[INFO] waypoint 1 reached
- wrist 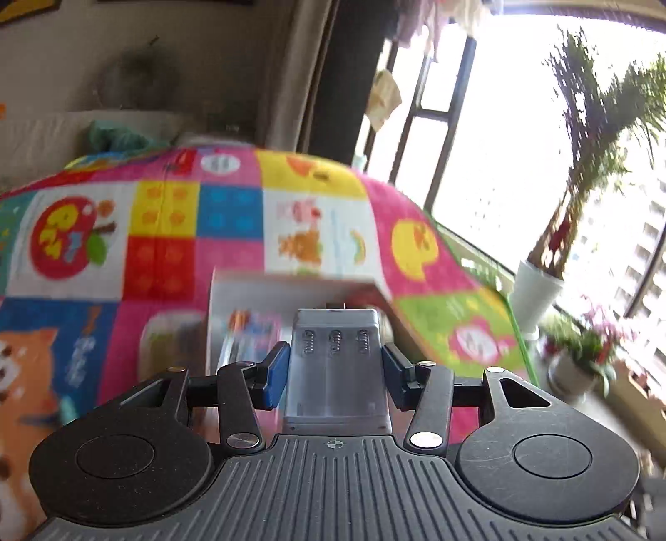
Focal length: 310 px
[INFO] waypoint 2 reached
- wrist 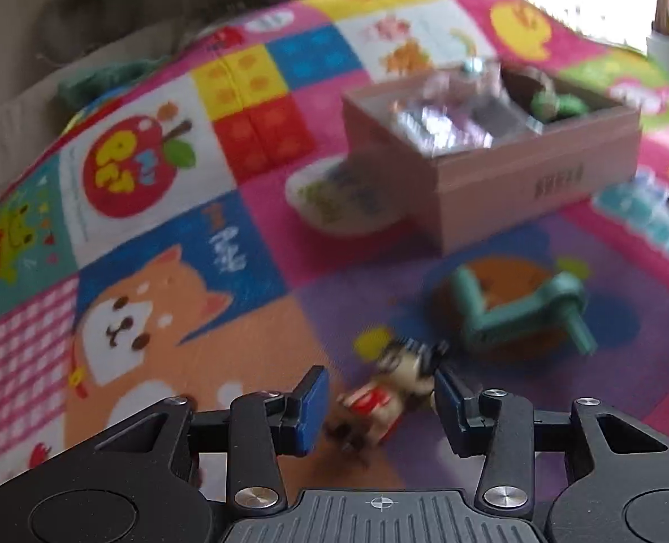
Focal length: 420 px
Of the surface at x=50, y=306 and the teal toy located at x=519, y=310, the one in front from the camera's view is the teal toy located at x=519, y=310.
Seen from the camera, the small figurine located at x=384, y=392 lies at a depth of 179 mm.
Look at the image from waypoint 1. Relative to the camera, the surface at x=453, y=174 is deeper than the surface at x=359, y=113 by 1500 mm.
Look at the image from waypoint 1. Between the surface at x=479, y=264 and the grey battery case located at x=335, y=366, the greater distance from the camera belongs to the surface at x=479, y=264.
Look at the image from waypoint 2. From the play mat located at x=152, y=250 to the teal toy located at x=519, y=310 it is 325 mm.
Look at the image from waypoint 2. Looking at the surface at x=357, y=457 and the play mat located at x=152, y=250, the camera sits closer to the surface at x=357, y=457.
